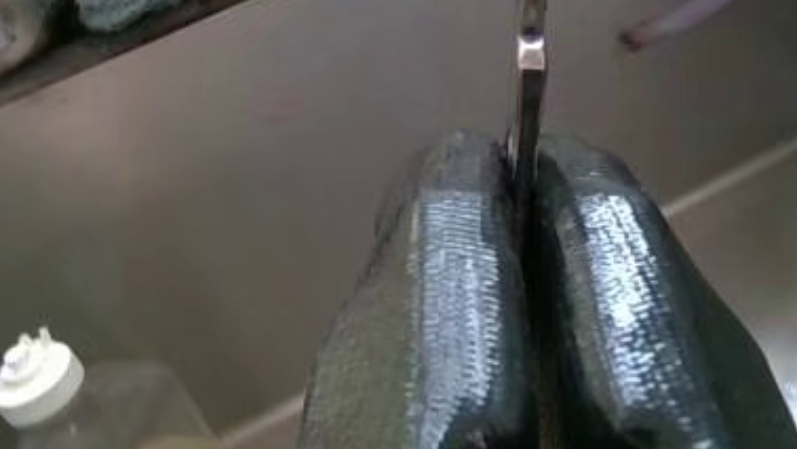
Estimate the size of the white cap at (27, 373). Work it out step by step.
True size: about 2.7 cm
Edge pixels: (6, 352), (62, 408)
Apparent size = sqrt((62 - 6)^2 + (408 - 352)^2) = 79 px
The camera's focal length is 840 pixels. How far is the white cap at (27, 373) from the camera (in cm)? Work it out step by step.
Depth = focal length * true size / apparent size = 840 * 2.7 / 79 = 28.7 cm
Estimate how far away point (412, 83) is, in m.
0.391
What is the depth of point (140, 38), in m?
0.338
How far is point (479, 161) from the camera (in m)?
0.081
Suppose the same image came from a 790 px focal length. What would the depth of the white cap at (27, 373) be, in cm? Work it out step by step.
Depth = focal length * true size / apparent size = 790 * 2.7 / 79 = 27.0 cm
